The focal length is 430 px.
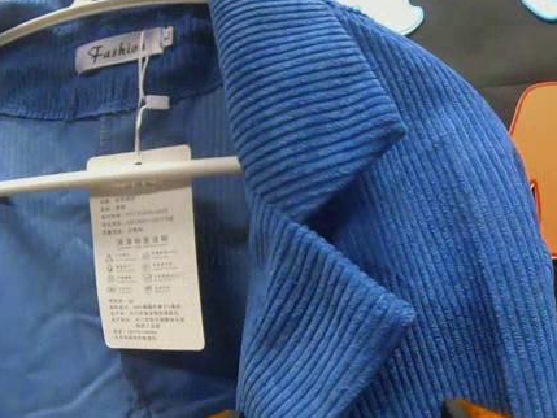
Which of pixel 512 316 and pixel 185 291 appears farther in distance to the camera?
pixel 185 291

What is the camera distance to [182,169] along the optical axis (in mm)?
164

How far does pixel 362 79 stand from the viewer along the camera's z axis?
13.7 cm

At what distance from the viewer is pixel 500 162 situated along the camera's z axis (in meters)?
0.148

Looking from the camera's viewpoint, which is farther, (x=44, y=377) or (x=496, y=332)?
(x=44, y=377)

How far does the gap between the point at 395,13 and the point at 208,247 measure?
0.766m

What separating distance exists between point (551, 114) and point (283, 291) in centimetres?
68.1

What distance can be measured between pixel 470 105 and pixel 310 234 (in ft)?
0.320

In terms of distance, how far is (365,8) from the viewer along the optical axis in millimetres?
758

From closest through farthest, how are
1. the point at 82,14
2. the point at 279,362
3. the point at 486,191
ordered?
1. the point at 279,362
2. the point at 486,191
3. the point at 82,14

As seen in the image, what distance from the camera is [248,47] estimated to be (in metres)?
0.133

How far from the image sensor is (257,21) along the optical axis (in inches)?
5.35

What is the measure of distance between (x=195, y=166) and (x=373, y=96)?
0.075 meters

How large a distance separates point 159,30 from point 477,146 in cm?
16.0

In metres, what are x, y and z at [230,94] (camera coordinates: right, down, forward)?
(-0.017, -0.044, 0.135)

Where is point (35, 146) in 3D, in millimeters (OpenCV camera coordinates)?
(-126, -38, 186)

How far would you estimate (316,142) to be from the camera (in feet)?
0.423

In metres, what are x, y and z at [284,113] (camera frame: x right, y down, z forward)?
(0.002, -0.034, 0.129)

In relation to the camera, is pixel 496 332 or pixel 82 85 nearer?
pixel 496 332

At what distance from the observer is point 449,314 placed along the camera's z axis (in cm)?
13.5

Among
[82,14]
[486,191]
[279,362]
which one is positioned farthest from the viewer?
[82,14]

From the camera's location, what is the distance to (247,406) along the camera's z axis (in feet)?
0.402

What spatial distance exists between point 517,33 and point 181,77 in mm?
726
